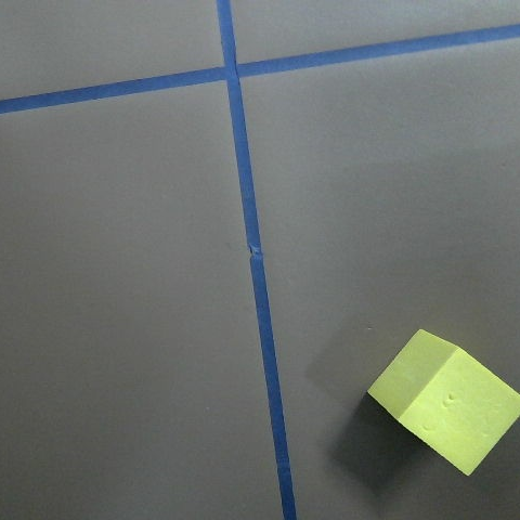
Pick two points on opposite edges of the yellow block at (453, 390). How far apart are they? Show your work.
Real span ≈ 6.1 cm
Opposite edges: (417, 435), (477, 361)
Span in the image = sqrt((477 - 417)^2 + (435 - 361)^2) = 95 px
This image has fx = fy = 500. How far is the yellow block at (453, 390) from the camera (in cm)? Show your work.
Distance from the camera = focal length * real span / span in the image = 500 * 6.1 / 95 = 32.1 cm
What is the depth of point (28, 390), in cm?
39.1
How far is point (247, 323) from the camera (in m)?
0.38
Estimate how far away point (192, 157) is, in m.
0.38
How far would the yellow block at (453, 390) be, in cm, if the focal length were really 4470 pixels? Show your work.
Distance from the camera = focal length * real span / span in the image = 4470 * 6.1 / 95 = 287.0 cm
